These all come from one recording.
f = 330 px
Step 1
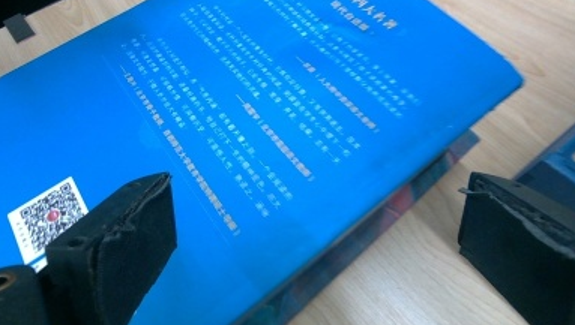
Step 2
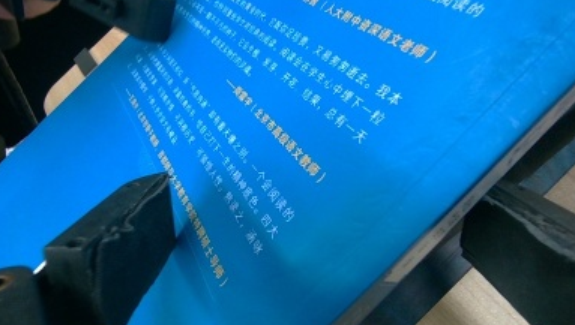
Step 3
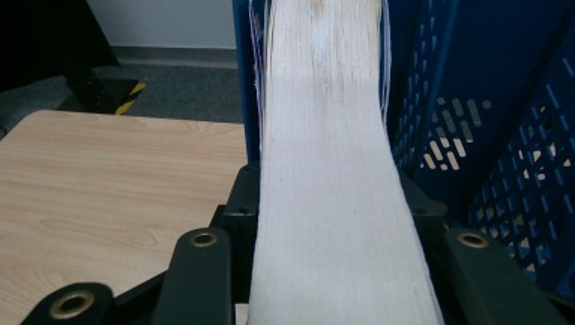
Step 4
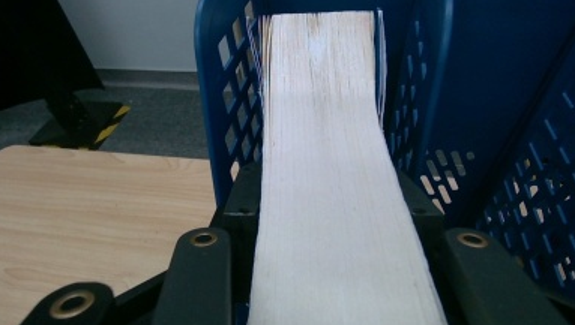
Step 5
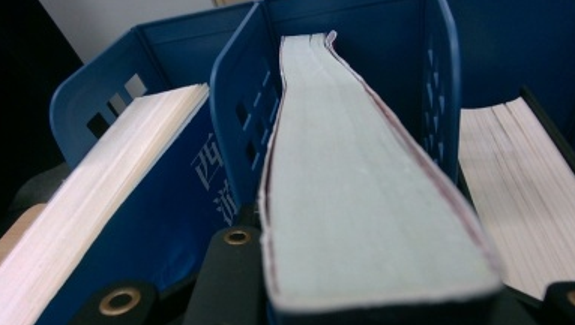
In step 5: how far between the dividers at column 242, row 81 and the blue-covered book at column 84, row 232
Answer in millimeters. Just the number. 86
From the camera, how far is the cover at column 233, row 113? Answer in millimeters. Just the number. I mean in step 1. 151
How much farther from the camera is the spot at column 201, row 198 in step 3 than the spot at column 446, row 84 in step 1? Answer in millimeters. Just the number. 229
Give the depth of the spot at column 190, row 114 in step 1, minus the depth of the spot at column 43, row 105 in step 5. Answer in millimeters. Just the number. -1150
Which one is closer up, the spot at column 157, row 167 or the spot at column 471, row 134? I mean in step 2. spot at column 471, row 134
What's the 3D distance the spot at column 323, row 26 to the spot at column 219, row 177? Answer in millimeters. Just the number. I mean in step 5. 102
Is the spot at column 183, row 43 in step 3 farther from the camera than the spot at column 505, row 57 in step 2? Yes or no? yes
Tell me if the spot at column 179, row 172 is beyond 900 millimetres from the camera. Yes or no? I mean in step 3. no
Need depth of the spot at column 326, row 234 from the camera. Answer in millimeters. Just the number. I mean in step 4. 76
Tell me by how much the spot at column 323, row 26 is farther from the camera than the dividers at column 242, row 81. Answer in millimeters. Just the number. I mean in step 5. 29
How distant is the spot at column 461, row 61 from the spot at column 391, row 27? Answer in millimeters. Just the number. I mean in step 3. 54
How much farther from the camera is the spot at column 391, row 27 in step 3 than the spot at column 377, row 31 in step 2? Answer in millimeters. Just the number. 130
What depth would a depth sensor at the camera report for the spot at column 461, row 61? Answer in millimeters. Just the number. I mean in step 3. 221
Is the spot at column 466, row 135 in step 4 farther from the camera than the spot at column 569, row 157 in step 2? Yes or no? yes
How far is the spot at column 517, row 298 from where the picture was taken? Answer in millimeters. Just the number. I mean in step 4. 55
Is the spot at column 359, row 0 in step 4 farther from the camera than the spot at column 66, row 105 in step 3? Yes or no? no
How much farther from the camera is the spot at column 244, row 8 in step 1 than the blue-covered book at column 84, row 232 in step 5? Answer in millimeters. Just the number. 61
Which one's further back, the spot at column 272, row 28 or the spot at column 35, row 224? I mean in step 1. spot at column 272, row 28
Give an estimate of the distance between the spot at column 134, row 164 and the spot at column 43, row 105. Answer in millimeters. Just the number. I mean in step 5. 1493
